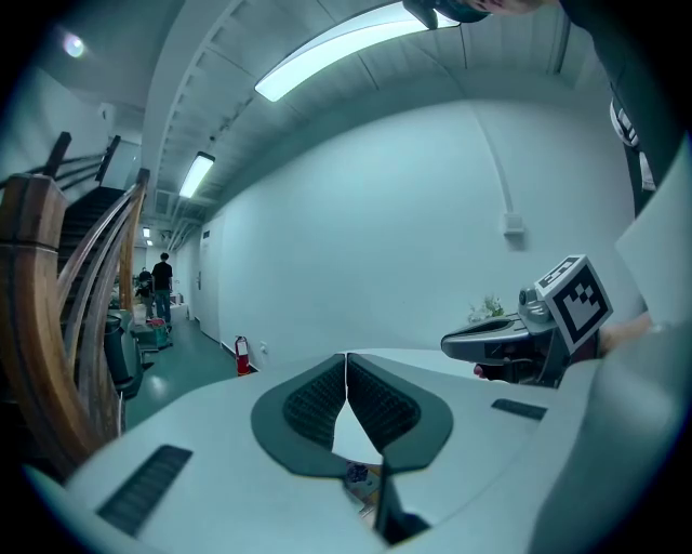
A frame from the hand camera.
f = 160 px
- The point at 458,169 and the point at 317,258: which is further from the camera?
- The point at 317,258
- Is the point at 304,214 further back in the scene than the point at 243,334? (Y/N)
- N
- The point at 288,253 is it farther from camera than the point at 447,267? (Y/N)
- Y
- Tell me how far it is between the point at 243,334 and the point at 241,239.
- 113 centimeters
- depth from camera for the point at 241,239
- 174 centimeters
